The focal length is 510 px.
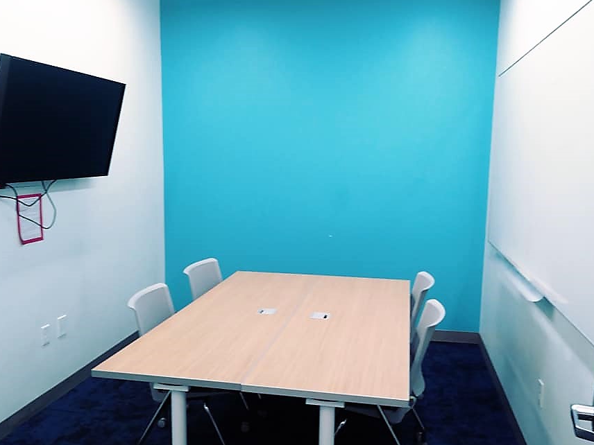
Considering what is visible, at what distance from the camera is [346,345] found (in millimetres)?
2350

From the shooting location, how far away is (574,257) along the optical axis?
2098mm

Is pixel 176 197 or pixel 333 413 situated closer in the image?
pixel 333 413

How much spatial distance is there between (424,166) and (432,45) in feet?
3.28

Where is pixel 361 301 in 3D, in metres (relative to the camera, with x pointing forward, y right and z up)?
(3.10, 0.40, -0.48)

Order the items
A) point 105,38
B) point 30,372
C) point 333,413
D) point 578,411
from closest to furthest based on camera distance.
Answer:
point 578,411
point 333,413
point 30,372
point 105,38

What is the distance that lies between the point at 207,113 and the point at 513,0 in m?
2.62

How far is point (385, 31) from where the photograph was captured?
14.2 ft

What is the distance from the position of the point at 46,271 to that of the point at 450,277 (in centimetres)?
320

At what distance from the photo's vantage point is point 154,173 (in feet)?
15.2

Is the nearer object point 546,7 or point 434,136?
point 546,7

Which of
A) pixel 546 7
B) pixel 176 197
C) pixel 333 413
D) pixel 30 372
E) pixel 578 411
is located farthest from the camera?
pixel 176 197

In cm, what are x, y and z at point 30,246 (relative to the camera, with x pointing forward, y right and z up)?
(316, -164, -15)

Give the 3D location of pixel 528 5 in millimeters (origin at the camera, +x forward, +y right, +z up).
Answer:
(3130, 1413, 1324)

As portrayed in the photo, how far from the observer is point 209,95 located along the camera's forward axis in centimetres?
464

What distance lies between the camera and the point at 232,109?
15.2 feet

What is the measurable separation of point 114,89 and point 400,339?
8.08 ft

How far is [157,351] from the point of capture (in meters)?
2.26

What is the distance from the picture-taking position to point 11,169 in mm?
2736

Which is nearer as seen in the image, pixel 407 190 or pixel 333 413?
pixel 333 413

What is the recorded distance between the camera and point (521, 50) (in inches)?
129

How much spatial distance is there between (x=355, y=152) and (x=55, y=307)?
2.66m

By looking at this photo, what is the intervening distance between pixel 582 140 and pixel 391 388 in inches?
49.9
